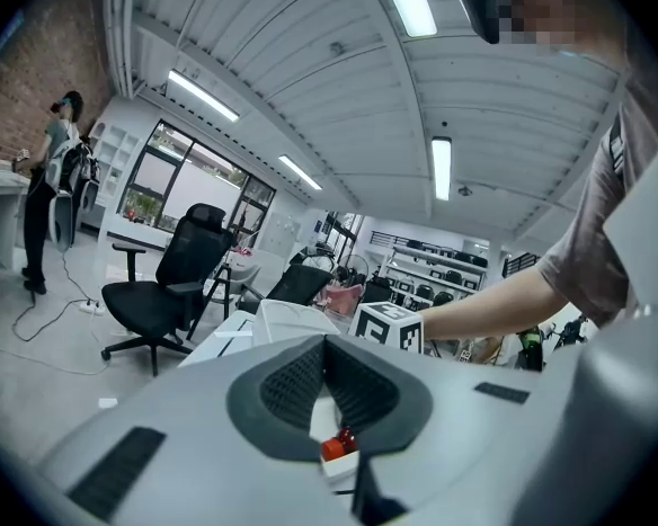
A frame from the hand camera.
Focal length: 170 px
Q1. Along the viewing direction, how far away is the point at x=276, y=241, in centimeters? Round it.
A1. Looks like 443 centimeters.

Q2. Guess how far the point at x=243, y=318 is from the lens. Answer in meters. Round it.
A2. About 0.49 meters.

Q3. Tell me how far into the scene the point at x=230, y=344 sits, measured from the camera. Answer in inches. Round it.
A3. That's 14 inches.

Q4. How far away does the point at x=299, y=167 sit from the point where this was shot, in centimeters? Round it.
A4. Looks like 289 centimeters.

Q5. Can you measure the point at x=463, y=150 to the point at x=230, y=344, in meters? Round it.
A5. My estimate is 2.73 meters.

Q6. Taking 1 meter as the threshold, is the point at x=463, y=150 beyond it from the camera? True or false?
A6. true

